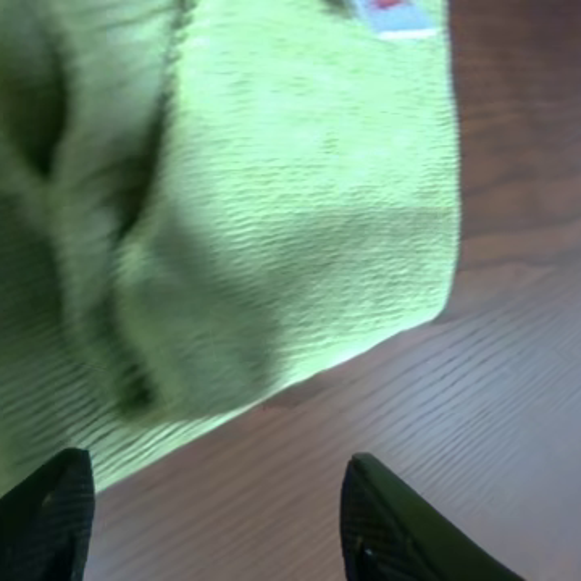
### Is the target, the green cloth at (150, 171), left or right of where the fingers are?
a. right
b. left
b

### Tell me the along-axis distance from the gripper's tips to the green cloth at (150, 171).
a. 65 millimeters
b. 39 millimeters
b

